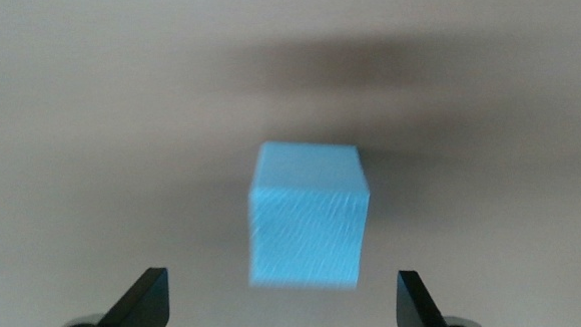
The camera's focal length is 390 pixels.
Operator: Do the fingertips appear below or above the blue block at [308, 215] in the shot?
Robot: below
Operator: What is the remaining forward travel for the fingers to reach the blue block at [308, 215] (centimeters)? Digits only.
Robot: 4.9
